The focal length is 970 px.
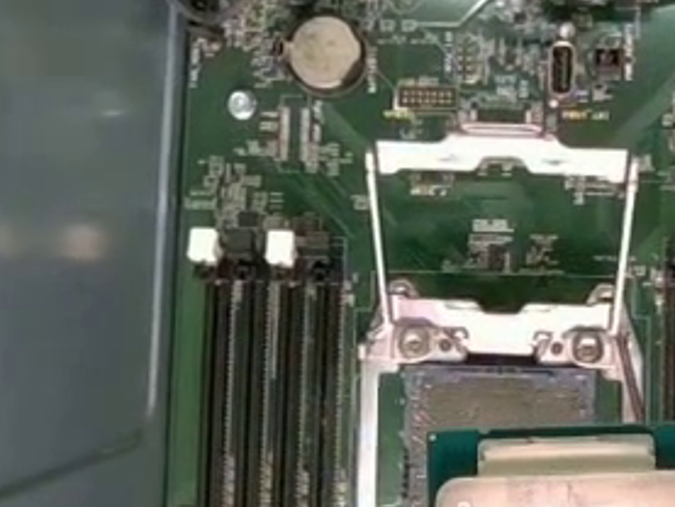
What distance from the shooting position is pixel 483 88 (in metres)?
0.26

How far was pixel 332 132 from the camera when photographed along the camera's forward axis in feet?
0.89

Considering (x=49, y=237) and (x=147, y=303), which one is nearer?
(x=49, y=237)

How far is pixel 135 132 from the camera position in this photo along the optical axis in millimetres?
258

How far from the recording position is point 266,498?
0.889 ft

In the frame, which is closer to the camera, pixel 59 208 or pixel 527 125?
pixel 59 208

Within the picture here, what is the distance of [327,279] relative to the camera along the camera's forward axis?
268 millimetres

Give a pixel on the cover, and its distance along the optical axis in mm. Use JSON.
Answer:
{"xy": [564, 162], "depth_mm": 257}

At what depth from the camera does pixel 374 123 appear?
0.27m

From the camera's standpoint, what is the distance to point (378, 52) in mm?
269

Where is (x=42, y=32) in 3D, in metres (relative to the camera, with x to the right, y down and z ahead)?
(-0.060, -0.046, 0.211)

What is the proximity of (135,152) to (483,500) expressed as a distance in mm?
148

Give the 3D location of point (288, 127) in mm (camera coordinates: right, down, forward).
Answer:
(-13, -35, 274)

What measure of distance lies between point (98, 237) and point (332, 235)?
0.06 meters

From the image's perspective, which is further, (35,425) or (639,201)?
(639,201)

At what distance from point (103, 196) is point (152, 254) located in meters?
0.03

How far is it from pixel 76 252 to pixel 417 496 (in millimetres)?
107

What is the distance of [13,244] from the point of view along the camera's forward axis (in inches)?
8.07
